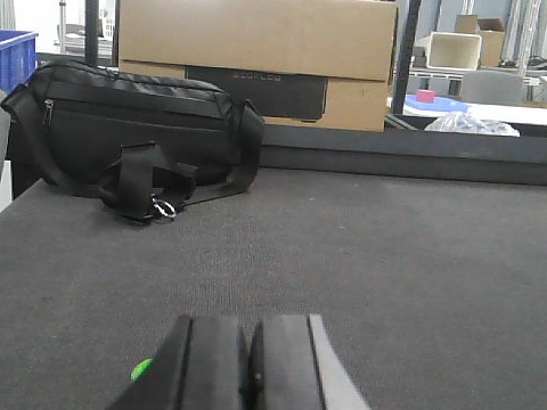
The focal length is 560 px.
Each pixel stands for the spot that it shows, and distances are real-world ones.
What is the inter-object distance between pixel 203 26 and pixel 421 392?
0.673m

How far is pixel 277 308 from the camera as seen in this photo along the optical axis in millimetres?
495

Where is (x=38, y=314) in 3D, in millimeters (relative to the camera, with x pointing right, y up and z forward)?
(-187, -88, 443)

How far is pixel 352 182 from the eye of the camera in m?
0.908

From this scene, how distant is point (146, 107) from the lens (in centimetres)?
76.7

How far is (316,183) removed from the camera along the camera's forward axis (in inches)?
34.99

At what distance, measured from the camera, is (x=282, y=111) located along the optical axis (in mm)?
936

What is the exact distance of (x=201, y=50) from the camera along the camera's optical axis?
89.7cm

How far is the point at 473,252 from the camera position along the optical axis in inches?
26.24

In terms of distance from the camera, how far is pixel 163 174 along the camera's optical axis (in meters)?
0.701

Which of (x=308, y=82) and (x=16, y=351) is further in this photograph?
(x=308, y=82)

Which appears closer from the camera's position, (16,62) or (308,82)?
(308,82)

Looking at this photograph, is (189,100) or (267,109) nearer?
(189,100)

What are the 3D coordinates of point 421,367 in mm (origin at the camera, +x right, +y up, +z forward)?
(108, -120, 431)

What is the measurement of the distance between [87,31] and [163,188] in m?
1.273

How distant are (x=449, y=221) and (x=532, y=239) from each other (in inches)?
3.89

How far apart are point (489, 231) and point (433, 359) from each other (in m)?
0.344
